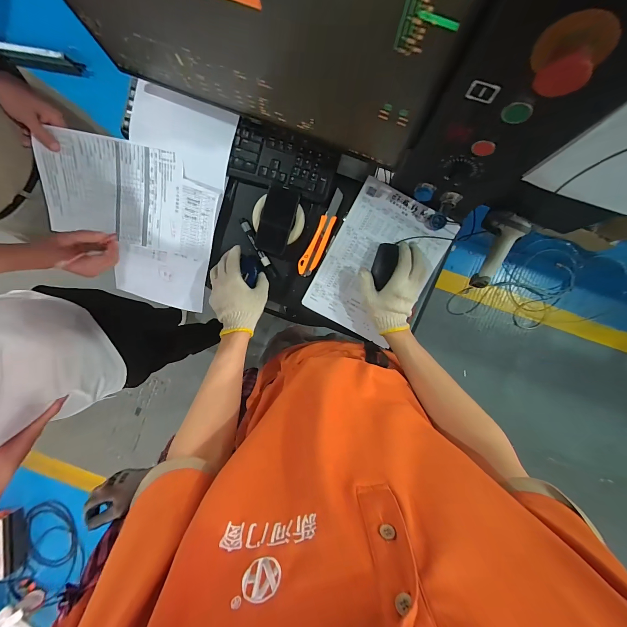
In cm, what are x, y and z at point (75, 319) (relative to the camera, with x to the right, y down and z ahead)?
(-55.9, 1.5, 66.1)

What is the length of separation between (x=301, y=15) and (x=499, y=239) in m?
0.549

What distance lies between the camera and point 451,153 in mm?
424

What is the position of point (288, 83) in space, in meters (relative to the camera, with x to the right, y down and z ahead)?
(-0.050, -0.454, 0.556)

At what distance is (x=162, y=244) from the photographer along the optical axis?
62.3cm

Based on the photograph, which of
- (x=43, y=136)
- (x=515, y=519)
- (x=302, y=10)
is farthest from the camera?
(x=43, y=136)

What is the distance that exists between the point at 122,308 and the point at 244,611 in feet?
2.987

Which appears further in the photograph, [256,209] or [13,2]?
[13,2]

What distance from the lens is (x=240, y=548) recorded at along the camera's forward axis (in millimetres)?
229

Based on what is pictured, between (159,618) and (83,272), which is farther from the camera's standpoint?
(83,272)

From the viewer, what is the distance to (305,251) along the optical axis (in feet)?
1.952

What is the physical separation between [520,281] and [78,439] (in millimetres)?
2538

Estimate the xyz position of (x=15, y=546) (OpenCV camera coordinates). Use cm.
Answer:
(-160.8, 126.0, 151.9)

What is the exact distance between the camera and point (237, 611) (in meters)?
0.190

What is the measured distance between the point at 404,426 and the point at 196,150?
2.069 feet

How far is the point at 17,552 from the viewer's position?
1.525 meters

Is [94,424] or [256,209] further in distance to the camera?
[94,424]

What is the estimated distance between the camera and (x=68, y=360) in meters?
0.611

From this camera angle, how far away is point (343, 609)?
182mm

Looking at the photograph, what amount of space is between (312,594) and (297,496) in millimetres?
75

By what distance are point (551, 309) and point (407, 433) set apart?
168.6 centimetres

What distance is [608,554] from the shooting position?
0.894 feet

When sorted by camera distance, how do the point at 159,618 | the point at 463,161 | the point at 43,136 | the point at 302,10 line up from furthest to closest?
the point at 43,136 → the point at 302,10 → the point at 463,161 → the point at 159,618
